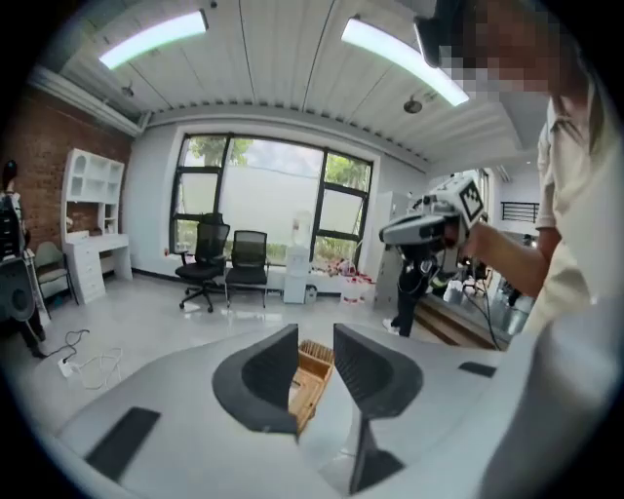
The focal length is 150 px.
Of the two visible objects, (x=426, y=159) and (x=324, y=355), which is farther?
(x=426, y=159)

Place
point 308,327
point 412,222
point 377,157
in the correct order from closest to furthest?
point 412,222 < point 308,327 < point 377,157

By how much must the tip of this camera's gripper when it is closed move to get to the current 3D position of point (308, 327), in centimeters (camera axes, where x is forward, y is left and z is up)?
(153.1, 7.8, -85.4)

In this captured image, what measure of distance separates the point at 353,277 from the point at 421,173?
275.3 cm

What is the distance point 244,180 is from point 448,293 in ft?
14.383

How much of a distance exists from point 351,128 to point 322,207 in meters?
1.477

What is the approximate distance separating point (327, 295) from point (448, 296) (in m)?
2.427

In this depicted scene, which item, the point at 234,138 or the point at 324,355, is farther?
the point at 234,138

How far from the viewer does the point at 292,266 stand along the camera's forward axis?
205.4 cm

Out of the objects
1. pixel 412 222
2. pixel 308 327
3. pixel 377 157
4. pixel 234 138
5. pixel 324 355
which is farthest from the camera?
pixel 377 157

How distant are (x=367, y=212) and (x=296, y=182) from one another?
142.7 cm

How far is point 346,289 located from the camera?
6.726ft

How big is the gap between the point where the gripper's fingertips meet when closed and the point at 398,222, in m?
0.219

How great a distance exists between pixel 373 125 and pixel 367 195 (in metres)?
1.265

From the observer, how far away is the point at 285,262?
264.4 centimetres

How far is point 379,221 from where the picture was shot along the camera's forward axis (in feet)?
7.474

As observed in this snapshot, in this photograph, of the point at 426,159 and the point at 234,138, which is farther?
the point at 426,159

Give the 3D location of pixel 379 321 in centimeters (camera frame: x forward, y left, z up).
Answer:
(191.3, -94.0, -100.0)

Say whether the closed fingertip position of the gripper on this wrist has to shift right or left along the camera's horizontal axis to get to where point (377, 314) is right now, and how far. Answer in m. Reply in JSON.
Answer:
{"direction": "right", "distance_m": 0.978}

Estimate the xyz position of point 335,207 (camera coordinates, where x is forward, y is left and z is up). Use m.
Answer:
(2.663, -0.398, 0.836)

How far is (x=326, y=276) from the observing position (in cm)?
246.4

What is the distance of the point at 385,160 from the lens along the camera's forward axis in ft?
7.796

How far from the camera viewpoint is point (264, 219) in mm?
2438

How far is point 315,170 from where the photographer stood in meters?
2.455

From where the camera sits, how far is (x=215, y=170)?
206.8cm

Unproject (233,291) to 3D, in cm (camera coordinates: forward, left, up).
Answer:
(213.7, 128.9, -63.9)

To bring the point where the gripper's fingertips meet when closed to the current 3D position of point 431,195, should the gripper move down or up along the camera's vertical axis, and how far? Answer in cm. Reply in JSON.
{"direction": "up", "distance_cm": 16.0}
